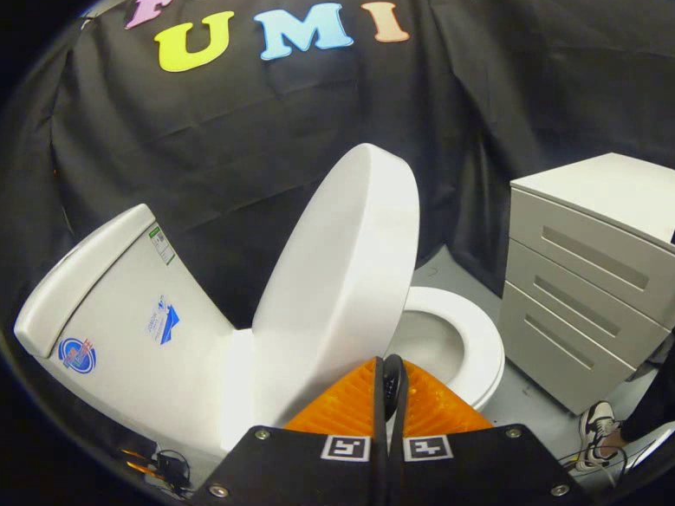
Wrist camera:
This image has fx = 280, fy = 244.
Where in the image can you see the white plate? White plate not visible
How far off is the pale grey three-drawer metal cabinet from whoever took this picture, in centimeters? Approximately 28.6 centimetres
